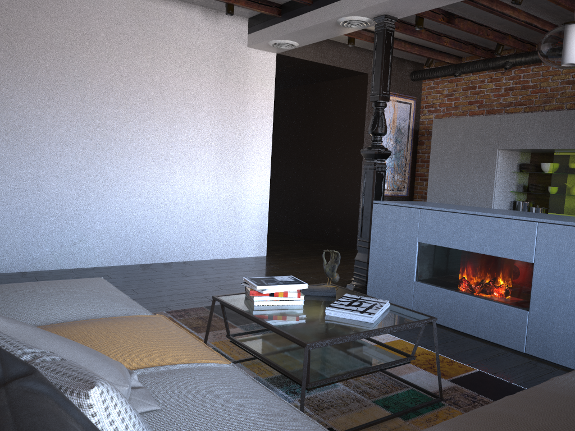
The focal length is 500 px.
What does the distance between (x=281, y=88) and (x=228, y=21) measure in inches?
117

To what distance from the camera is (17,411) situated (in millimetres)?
621

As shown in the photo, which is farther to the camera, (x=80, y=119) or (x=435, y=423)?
(x=80, y=119)

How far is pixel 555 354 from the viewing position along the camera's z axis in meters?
2.89

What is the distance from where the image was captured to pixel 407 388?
96.4 inches

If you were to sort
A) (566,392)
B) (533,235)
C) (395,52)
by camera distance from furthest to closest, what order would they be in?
(395,52), (533,235), (566,392)

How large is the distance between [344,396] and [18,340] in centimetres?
170

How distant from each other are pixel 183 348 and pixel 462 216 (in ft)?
7.52

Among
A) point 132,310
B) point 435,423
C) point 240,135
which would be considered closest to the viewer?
point 435,423

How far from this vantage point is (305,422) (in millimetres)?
1333

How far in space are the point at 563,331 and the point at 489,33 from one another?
3.75 m

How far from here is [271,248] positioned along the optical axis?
6704 millimetres

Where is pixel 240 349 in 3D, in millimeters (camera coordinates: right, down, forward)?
(-272, 752, 2851)

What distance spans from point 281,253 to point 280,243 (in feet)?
2.72

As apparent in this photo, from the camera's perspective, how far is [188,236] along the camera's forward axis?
17.9 feet

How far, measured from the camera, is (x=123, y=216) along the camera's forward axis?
5.02 metres

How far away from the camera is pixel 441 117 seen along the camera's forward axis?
7.11m

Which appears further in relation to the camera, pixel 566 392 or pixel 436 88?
pixel 436 88

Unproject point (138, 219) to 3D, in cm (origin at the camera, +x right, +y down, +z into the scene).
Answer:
(-153, 0, 512)

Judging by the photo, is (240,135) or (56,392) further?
(240,135)

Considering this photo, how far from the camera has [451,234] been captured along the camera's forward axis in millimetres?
3459

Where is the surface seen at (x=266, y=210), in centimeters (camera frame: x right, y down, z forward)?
(-25, -10, 602)

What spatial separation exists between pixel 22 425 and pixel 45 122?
449 cm
